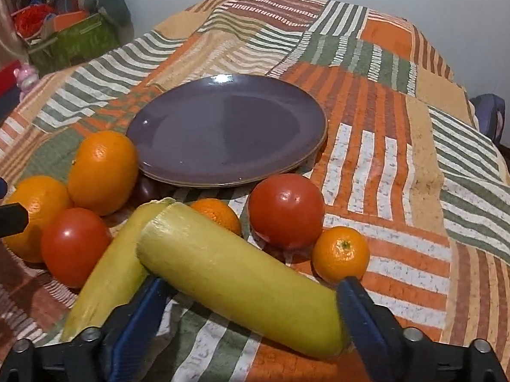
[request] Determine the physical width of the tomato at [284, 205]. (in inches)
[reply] 1.7
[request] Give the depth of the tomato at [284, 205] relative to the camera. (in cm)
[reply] 14.3
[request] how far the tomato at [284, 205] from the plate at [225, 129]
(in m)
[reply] 0.132
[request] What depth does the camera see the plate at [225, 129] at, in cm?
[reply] 24.3
